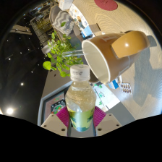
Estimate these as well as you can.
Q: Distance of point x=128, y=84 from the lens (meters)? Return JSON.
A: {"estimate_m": 0.21}
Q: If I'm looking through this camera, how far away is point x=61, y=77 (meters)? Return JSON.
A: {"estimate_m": 2.25}
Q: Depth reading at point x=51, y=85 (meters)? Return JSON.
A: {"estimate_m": 2.14}
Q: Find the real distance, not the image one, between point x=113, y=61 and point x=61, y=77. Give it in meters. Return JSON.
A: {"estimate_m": 2.31}
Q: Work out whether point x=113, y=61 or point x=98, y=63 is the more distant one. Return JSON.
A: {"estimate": "point x=98, y=63"}
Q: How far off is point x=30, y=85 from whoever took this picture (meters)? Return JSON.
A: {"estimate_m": 1.80}
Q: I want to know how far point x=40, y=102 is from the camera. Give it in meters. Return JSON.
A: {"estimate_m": 1.69}
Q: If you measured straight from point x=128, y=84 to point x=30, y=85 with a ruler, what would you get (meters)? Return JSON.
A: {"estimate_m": 2.66}
